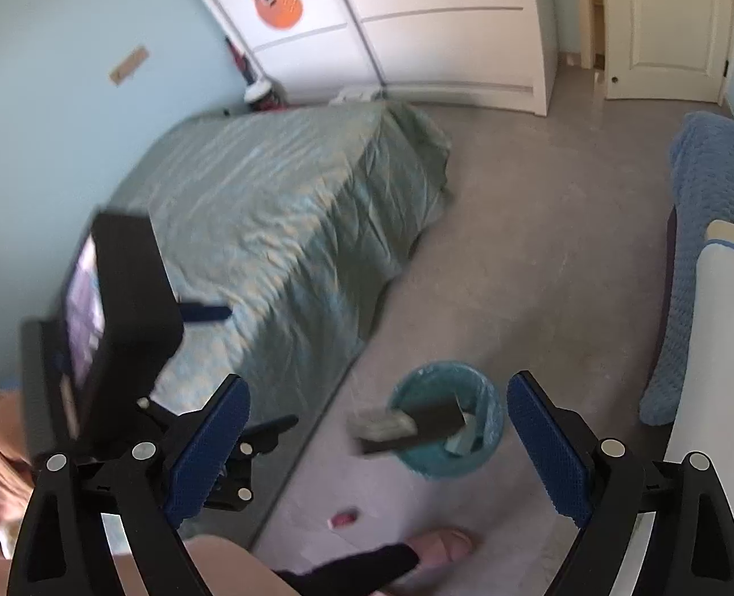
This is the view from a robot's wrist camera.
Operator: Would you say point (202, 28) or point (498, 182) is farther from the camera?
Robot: point (202, 28)
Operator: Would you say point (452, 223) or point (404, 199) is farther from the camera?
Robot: point (452, 223)
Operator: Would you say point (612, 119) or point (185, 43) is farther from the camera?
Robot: point (185, 43)
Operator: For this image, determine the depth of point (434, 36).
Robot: about 106.9 centimetres
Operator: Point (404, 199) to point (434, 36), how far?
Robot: about 79.5 centimetres
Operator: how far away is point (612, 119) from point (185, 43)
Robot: about 201.0 centimetres
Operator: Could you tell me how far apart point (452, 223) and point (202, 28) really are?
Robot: about 163.2 centimetres
